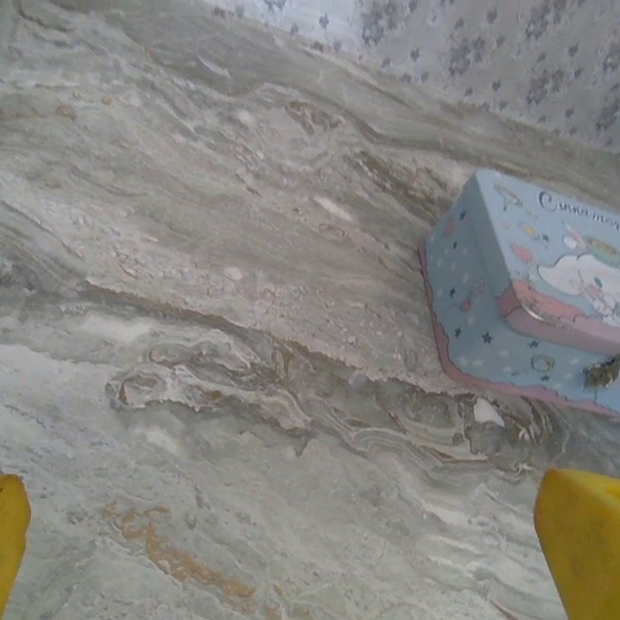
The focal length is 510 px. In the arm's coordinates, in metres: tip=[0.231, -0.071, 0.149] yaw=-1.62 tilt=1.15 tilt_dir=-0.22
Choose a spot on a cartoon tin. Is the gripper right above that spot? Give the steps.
Cartoon tin: at (557, 297)
Spot straight below the gripper: (156, 612)
Gap right in the image ≈ 0.189 m
Gap up in the image ≈ 0.151 m
Image right, in the arm's axes = (cos(yaw), sin(yaw)) = (cos(-1.62), sin(-1.62)) = (-0.049, -0.999)
Image up, in the arm's axes = (-sin(yaw), cos(yaw)) = (0.999, -0.049)
Move = gap right × image right + gap up × image up = 0.189 × (-0.049, -0.999) + 0.151 × (0.999, -0.049) = (0.142, -0.196) m
New position = tip + move = (0.231, -0.071) + (0.142, -0.196) = (0.373, -0.267) m
Length of the move = √(0.142² + (-0.196)²) = 0.242 m
Lined up (within 0.02 m)? 0.242 ≥ 0.02, so no
